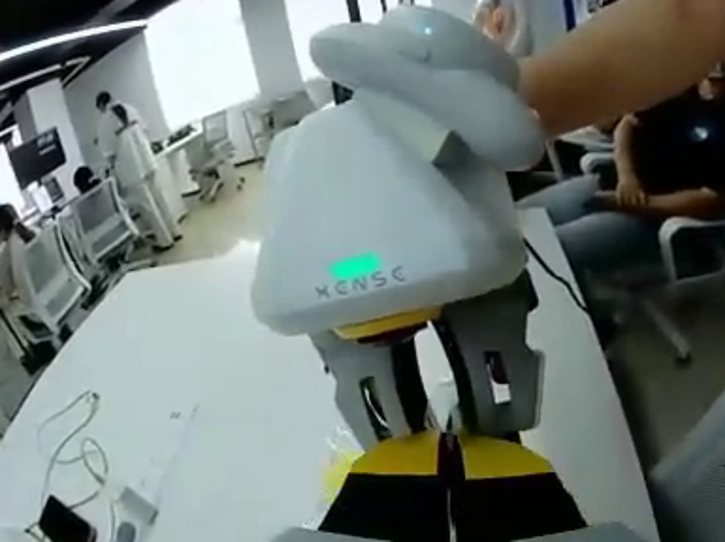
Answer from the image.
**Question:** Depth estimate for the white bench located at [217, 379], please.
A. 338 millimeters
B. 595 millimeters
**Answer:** B. 595 millimeters

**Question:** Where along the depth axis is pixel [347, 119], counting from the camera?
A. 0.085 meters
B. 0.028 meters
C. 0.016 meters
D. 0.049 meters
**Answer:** A. 0.085 meters

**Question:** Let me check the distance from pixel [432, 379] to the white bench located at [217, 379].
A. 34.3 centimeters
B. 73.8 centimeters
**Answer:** A. 34.3 centimeters

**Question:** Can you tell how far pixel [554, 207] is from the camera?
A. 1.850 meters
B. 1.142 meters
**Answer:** B. 1.142 meters

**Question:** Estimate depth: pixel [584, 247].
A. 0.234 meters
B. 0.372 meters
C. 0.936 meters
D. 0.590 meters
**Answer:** C. 0.936 meters

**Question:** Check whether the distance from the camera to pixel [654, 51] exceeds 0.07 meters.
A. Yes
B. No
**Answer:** A. Yes

